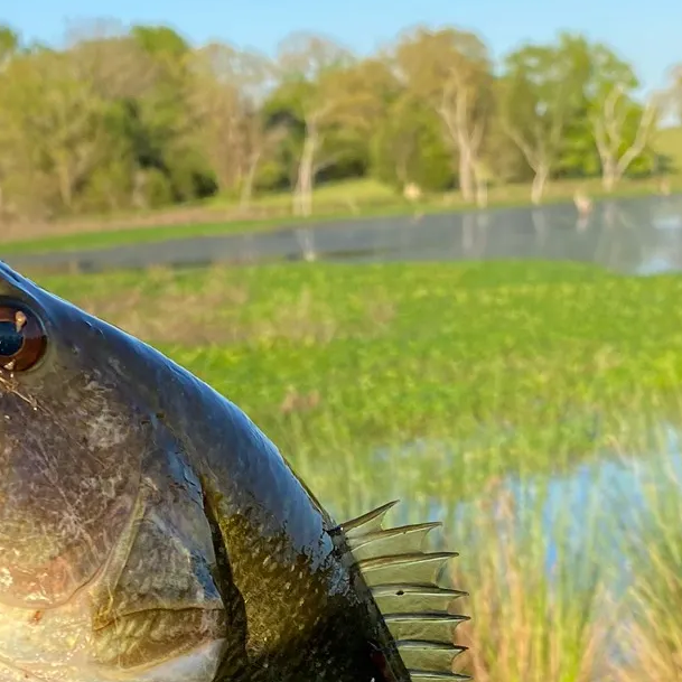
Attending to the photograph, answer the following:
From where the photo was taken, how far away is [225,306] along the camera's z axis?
32761 millimetres

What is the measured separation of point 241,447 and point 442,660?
46cm

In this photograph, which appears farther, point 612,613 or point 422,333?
point 422,333

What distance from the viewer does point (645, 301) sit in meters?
31.1

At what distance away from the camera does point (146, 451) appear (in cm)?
155

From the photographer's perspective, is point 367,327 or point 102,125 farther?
point 102,125

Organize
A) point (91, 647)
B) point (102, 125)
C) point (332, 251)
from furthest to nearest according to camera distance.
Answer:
1. point (102, 125)
2. point (332, 251)
3. point (91, 647)

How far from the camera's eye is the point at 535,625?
296 inches

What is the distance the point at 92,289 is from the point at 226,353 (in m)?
14.0

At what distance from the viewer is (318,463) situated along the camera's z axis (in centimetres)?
867

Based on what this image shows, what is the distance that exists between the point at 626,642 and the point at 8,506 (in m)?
6.55

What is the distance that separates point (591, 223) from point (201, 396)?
71286 millimetres

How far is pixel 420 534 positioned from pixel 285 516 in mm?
622

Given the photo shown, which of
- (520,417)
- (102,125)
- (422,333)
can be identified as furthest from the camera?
(102,125)

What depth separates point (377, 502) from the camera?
8013 millimetres

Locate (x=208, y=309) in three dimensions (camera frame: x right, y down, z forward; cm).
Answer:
(-326, -74, 3199)

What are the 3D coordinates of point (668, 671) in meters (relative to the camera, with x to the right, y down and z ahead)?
(1.76, 1.78, 6.88)

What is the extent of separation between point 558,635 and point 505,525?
0.73m

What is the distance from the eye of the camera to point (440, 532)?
24.9 ft

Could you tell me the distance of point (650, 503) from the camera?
24.4ft

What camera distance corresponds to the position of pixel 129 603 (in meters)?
1.50

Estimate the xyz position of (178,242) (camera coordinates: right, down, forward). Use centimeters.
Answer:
(-853, -508, 6835)

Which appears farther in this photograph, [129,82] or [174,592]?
[129,82]
